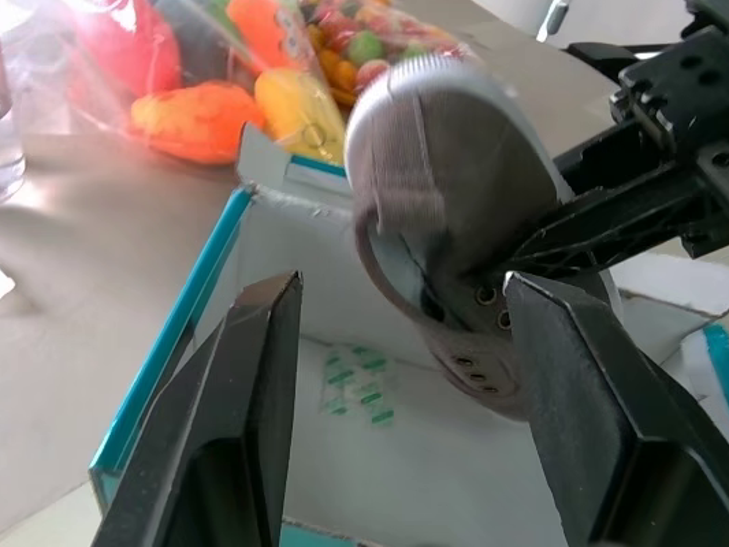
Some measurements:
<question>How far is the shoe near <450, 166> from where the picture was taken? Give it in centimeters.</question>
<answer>14</answer>
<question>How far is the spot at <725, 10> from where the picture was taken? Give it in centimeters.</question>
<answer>14</answer>
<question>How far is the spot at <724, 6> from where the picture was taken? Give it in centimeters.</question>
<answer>14</answer>
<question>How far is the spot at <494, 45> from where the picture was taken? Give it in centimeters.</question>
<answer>64</answer>
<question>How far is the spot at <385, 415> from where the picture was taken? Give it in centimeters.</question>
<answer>25</answer>
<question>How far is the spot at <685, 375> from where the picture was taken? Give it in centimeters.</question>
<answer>22</answer>
